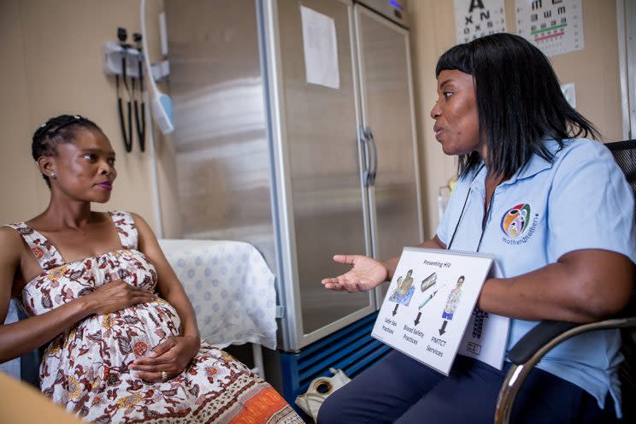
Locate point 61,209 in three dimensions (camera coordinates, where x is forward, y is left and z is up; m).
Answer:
(1.17, 0.73, 0.01)

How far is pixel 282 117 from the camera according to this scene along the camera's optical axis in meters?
1.58

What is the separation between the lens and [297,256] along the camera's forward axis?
1.62 meters

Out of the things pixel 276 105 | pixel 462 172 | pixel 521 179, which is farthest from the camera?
pixel 276 105

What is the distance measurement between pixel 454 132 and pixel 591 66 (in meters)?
1.78

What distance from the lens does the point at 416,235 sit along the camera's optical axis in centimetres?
255

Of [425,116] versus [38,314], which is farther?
[425,116]

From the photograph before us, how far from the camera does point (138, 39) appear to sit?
1.99m

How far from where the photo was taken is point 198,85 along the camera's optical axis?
185 centimetres

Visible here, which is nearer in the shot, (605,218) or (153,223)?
(605,218)

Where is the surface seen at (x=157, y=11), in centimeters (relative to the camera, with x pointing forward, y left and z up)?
(207, 80, 100)

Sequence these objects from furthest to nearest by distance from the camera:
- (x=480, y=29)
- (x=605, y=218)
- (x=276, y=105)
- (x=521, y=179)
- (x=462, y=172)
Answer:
(x=480, y=29), (x=276, y=105), (x=462, y=172), (x=521, y=179), (x=605, y=218)

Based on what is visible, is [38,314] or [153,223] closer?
[38,314]

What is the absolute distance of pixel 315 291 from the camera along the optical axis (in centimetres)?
171

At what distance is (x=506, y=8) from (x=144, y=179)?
2248mm

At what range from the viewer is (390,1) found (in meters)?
2.38

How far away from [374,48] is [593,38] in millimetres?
1162

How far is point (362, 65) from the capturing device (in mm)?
2064

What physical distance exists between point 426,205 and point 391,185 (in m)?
0.65

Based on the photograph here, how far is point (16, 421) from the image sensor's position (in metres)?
0.34

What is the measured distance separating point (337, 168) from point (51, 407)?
158 centimetres

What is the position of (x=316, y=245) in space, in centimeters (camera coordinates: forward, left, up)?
(172, 1, -14)

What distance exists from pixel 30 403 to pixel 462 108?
93 centimetres
